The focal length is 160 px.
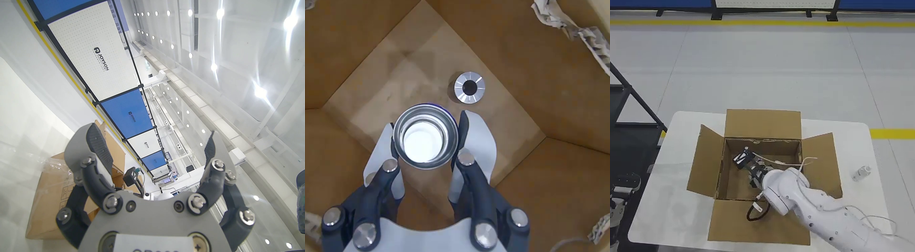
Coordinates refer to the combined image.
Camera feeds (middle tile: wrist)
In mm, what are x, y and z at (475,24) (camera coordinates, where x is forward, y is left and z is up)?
(193, -21, 121)

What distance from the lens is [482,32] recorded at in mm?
196

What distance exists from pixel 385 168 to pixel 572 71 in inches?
6.57

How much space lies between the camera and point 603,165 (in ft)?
0.65

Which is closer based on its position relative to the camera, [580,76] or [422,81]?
[580,76]

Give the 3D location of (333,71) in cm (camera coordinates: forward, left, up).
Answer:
(17.4, 15.1, 6.4)

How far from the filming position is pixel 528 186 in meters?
0.25

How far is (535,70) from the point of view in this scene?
18.2 cm

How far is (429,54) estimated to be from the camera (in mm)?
235

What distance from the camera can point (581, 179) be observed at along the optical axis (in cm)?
20.3

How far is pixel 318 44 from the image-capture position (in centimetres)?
12.4

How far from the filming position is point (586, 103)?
0.17 metres

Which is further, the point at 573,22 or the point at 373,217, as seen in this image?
the point at 573,22

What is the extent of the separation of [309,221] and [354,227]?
0.08 metres

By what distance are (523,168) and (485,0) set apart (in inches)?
9.54

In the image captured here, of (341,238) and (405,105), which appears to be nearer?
(341,238)

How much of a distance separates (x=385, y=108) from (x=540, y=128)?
0.25 m
